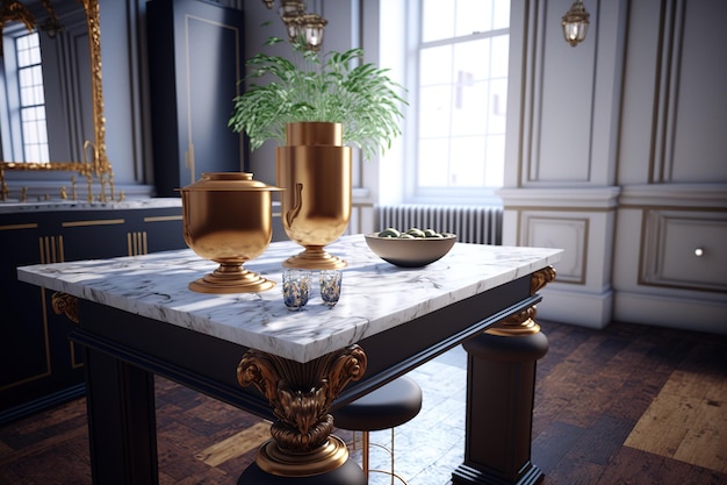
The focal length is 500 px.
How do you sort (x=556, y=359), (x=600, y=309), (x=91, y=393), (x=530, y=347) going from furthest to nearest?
(x=600, y=309) → (x=556, y=359) → (x=530, y=347) → (x=91, y=393)

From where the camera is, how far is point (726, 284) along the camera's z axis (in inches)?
139

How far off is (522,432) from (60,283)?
1.47 meters

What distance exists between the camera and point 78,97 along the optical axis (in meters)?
4.04

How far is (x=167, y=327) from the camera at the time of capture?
98 cm

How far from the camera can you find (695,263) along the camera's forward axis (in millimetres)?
3615

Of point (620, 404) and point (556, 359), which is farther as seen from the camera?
point (556, 359)

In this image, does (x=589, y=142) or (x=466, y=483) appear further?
(x=589, y=142)

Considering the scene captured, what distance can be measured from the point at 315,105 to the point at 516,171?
3.00m

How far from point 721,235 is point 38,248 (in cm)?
427

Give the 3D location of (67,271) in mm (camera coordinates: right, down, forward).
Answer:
(-734, 72, 1241)

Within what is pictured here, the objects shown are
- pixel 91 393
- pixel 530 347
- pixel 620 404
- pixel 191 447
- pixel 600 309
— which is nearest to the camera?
pixel 91 393

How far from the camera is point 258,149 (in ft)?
17.6

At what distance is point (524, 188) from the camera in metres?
4.07

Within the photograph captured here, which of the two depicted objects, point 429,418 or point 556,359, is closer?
point 429,418

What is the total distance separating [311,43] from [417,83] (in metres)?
2.49

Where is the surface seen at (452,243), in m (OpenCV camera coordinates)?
(0.24, 0.00, 1.33)

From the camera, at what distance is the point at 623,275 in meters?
3.89

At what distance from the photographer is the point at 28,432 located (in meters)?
2.26

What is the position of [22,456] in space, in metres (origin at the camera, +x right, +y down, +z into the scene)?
(-1.40, 0.88, 2.05)

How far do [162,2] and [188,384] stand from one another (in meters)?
4.53

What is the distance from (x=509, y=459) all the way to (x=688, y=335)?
2.57 m

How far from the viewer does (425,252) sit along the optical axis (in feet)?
4.26
